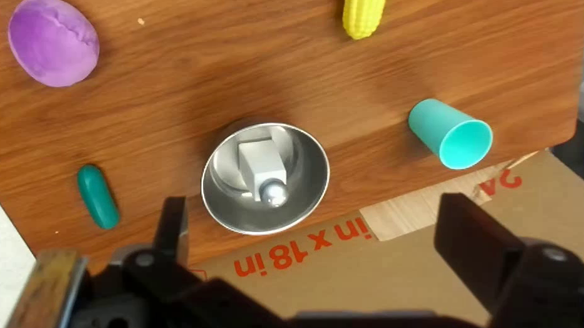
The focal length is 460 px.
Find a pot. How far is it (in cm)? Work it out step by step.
Pixel: (298, 210)
Edges: (250, 126), (280, 232)
Apparent size = √((280 - 250)² + (232 - 126)²) = 110 px
True size ≈ 11.0 cm
Distance = focal length × true size / apparent size = 460 × 11.0 / 110 = 46.0 cm
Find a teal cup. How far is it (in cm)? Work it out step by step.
Pixel: (448, 132)
Edges: (408, 117), (486, 154)
Apparent size = √((486 - 408)² + (154 - 117)²) = 86 px
True size ≈ 7.8 cm
Distance = focal length × true size / apparent size = 460 × 7.8 / 86 = 41.7 cm
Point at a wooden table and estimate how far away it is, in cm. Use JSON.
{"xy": [207, 31], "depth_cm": 39.6}
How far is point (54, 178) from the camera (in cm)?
43.8
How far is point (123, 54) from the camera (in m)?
0.394
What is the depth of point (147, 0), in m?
0.377
